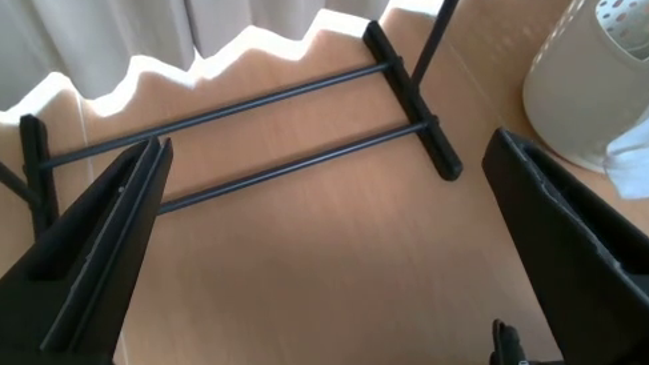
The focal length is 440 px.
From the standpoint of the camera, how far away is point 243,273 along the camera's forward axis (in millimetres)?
779

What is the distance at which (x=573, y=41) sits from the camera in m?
0.757

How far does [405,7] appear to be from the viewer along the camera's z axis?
1096mm

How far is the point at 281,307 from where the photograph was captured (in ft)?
2.494

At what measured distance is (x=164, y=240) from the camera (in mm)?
791

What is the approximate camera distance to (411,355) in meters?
0.746

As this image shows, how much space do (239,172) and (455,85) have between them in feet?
1.724

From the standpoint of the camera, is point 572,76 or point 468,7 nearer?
point 572,76

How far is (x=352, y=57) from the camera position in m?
1.008

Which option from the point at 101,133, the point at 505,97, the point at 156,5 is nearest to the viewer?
the point at 156,5

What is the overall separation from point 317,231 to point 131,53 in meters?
0.526

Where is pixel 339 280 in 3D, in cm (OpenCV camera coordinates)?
(2.5, 17.4, 79.0)

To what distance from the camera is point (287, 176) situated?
0.868 metres

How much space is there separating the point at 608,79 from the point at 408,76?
363 millimetres

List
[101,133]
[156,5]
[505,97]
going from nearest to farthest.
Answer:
[156,5]
[101,133]
[505,97]

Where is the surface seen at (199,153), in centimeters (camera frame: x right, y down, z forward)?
(-25.4, -5.9, 86.8)

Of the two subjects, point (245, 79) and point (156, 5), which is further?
point (245, 79)

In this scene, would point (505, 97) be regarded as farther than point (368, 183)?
Yes

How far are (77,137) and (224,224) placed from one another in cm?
36.0

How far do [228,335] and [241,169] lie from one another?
0.311 metres

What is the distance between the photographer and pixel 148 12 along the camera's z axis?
76.7 centimetres

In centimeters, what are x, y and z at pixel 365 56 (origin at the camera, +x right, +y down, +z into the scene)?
(9.5, -29.4, 101.3)

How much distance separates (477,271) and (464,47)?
0.544 metres
